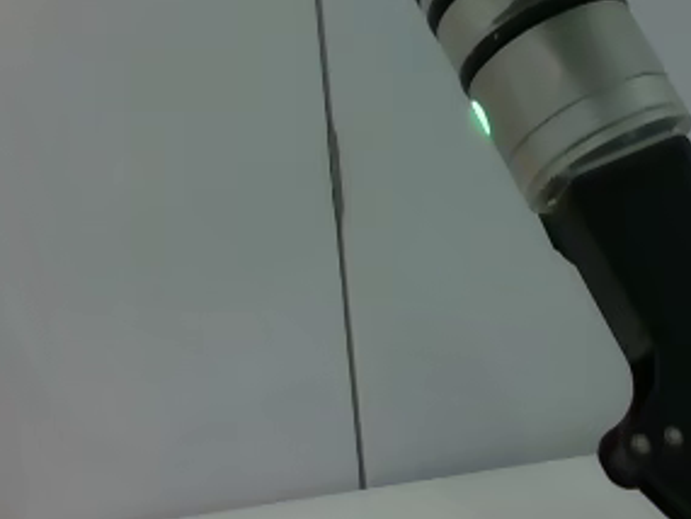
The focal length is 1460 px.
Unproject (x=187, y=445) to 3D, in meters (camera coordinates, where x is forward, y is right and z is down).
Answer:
(0.820, -0.087, 0.103)

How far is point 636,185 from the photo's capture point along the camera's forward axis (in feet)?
1.39

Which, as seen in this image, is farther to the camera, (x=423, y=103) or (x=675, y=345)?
(x=423, y=103)

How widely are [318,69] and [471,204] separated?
0.12 m

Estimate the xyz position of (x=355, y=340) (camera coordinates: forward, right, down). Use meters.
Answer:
(0.829, 0.006, 0.046)

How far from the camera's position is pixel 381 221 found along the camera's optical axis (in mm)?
817

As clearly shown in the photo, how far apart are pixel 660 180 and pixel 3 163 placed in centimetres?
43.7

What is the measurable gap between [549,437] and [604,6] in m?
0.47

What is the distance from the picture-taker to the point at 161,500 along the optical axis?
0.82 m

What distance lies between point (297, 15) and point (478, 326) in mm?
207

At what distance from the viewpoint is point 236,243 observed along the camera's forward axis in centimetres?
80.3

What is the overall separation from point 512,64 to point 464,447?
0.45 m

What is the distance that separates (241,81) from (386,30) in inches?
3.30

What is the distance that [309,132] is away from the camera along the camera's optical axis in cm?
79.7

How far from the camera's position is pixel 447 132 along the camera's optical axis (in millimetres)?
814

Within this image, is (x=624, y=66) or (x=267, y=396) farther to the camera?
(x=267, y=396)

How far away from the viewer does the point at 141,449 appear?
0.81 m

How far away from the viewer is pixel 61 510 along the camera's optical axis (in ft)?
2.65

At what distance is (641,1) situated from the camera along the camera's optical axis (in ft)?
2.71

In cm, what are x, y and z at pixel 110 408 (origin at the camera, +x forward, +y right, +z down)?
(80.6, -12.7, 8.1)

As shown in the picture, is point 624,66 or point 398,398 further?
point 398,398
